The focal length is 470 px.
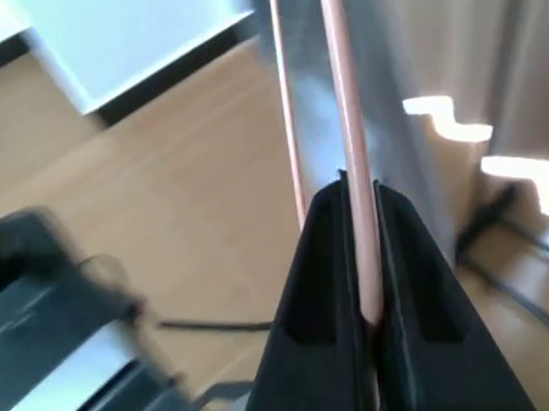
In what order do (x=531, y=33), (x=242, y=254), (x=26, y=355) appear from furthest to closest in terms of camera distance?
(x=242, y=254) > (x=531, y=33) > (x=26, y=355)

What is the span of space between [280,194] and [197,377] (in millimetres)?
554

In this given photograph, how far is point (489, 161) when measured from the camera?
128.4 cm

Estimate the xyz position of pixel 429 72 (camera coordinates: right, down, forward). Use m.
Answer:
(0.439, -0.376, 1.287)

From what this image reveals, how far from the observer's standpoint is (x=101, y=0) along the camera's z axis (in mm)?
1555

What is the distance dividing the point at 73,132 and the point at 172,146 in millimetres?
485

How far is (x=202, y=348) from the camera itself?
120.7 cm

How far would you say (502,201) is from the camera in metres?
1.200

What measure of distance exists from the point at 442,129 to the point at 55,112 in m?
1.526

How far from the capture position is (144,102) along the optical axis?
1810 mm

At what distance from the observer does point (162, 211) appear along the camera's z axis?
1508 millimetres

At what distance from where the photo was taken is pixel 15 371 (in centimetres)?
43.3

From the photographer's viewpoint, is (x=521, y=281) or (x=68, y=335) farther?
(x=521, y=281)

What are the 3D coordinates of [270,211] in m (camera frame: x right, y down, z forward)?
(-0.007, 0.018, 1.373)

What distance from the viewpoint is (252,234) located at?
134.6 cm

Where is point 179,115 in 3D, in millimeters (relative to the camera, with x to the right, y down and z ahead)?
(-331, -321, 1731)

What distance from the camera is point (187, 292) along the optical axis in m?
1.313

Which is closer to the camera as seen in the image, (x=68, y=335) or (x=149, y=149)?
(x=68, y=335)

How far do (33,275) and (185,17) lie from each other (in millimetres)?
1470

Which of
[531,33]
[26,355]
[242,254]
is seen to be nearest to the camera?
[26,355]

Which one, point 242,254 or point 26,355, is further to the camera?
point 242,254

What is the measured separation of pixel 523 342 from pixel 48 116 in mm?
1906

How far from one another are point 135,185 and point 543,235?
1248 mm
